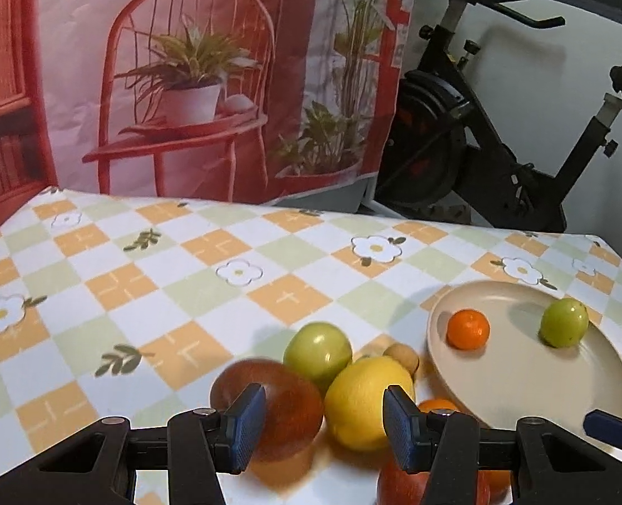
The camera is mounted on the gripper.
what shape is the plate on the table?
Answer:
round and shallow
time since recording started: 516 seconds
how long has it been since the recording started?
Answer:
it's been 516 seconds since the recording started.
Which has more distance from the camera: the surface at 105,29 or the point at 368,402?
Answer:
surface at 105,29
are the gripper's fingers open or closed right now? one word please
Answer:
open
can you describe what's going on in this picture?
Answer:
a dark gripper is reaching over a table with a checkered, flowery tablecloth, where several fruits sit next to a beige plate that holds a couple more. behind the table there's a printed backdrop showing potted plants and a red chair, and a black exercise bike stands against the wall.
